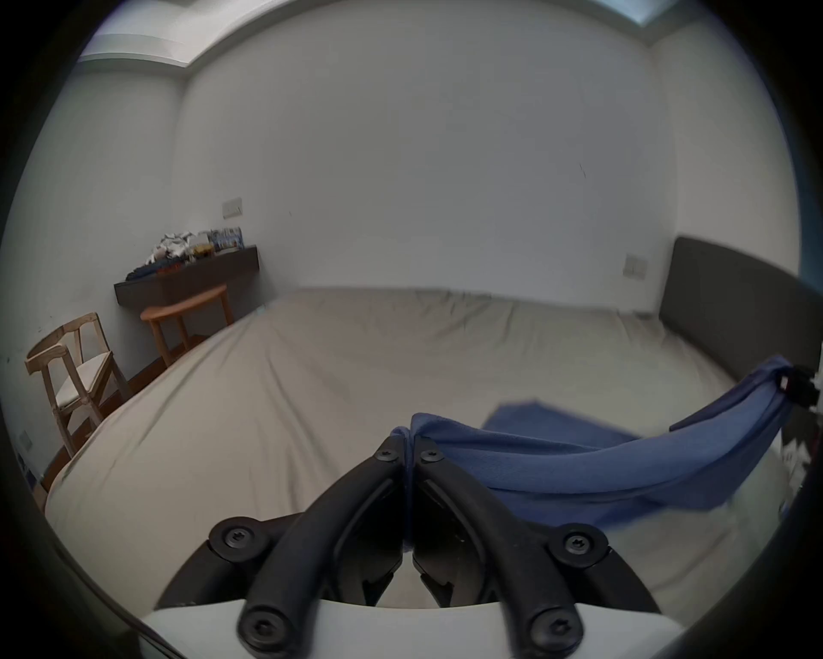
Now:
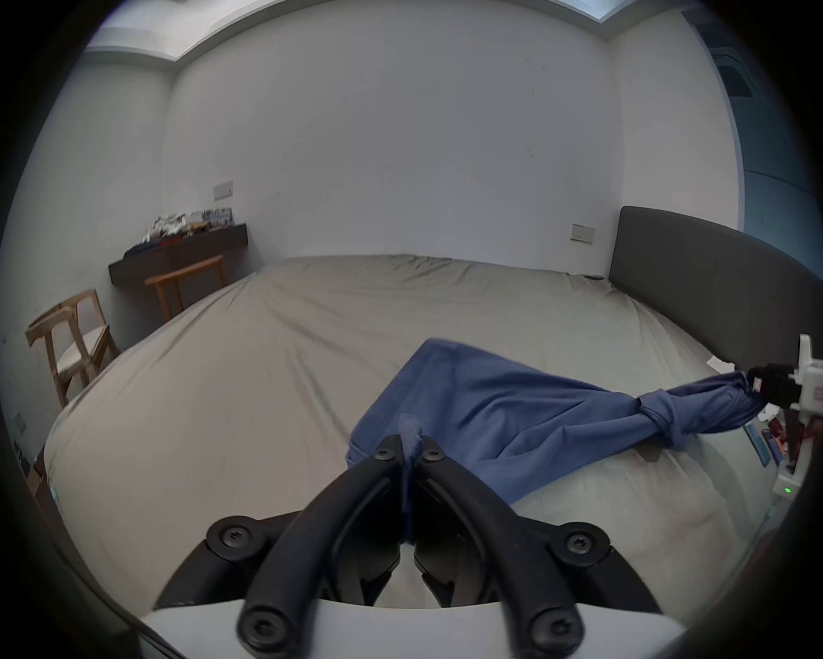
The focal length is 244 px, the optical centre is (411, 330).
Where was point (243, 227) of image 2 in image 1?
[253, 250]
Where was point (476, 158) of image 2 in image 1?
[521, 174]
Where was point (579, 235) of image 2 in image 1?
[632, 267]
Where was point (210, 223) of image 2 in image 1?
[217, 245]
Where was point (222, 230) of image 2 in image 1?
[229, 254]
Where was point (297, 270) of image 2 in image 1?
[308, 308]
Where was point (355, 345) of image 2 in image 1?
hidden
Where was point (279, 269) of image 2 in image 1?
[289, 306]
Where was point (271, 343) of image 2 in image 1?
[258, 454]
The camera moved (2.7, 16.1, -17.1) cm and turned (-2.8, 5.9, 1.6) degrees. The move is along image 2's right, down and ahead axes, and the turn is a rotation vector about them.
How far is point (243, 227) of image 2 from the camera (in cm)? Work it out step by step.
In image 1: (253, 250)
Lens distortion: too large to triangulate
Depth by eye ≈ 117.2 cm
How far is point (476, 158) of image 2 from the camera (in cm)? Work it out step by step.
In image 1: (521, 174)
Lens distortion: too large to triangulate
Depth by eye ≈ 100.5 cm
